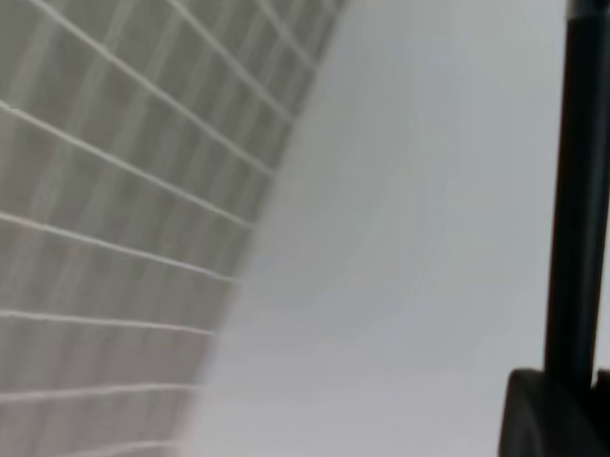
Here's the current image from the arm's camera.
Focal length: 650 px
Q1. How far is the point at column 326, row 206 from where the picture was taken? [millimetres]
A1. approximately 518 mm

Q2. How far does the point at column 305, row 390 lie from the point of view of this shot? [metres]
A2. approximately 0.500 m

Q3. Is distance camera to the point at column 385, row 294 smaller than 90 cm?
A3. yes

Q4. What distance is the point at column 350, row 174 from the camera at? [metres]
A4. approximately 0.517 m

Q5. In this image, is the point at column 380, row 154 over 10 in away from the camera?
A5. yes

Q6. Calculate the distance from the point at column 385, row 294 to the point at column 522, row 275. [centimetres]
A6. approximately 9.9 cm

